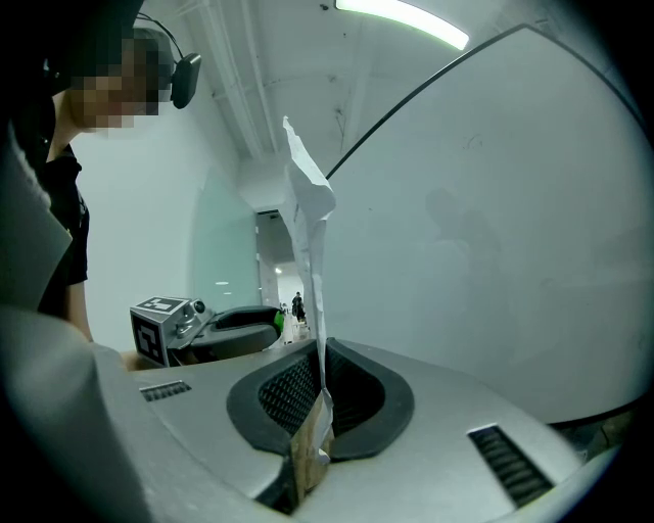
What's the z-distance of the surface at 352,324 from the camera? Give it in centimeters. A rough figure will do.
48 centimeters
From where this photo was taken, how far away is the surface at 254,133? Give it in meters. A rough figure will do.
1.54 meters
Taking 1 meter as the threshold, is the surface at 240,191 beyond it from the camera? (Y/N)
Y
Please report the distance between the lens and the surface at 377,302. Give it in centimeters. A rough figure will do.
40 centimeters
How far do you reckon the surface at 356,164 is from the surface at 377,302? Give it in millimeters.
436 millimeters
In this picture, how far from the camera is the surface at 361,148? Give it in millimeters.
435 millimeters
